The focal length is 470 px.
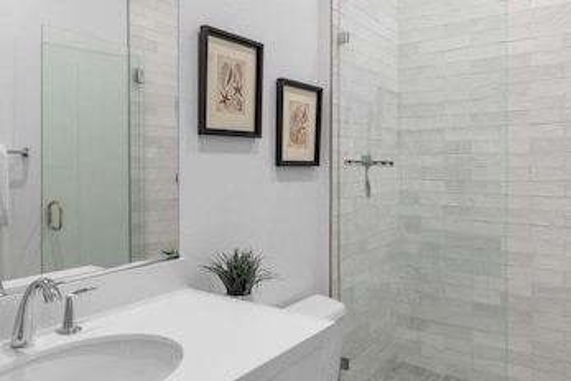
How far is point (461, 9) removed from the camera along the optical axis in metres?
2.00

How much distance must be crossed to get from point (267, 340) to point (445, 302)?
4.22 feet

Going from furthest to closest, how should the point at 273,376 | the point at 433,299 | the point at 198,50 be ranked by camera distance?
the point at 433,299 > the point at 198,50 > the point at 273,376

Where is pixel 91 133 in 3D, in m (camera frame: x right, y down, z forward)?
(-0.50, -0.15, 1.22)

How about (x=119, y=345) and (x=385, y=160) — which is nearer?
(x=119, y=345)

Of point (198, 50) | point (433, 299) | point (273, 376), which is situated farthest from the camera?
point (433, 299)

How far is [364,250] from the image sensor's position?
7.39 feet

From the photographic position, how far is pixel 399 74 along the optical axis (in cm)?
225

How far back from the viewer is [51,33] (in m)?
1.12

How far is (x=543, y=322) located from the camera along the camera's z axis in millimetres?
2417

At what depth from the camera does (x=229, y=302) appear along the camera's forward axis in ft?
4.40

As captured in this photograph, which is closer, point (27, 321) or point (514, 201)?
point (27, 321)

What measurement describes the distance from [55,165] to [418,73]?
5.37ft

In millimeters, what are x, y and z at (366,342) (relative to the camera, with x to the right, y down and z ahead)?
(379, 712, 2238)

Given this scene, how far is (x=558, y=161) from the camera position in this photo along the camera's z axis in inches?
93.3

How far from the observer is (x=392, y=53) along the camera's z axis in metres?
2.24

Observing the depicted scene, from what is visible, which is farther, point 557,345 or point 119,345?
point 557,345

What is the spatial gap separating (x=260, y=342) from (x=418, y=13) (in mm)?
1707

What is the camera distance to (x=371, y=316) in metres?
2.26

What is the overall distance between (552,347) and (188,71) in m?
2.22

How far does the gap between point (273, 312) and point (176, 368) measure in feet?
1.27

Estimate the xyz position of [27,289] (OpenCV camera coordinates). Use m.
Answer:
(-0.55, 0.21, 1.02)

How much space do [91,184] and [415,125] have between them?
1.50m
